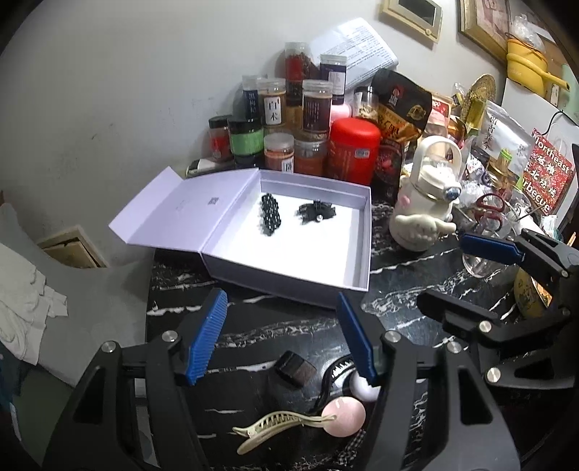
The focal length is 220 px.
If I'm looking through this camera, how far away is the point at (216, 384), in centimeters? Around 21.6 centimeters
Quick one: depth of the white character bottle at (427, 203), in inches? Around 10.9 inches
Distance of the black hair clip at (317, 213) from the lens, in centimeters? Around 39.5 centimeters
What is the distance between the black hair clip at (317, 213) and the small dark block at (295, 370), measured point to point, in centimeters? Around 26.9 centimeters
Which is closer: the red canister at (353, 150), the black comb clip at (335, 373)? The black comb clip
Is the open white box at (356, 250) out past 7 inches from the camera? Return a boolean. True
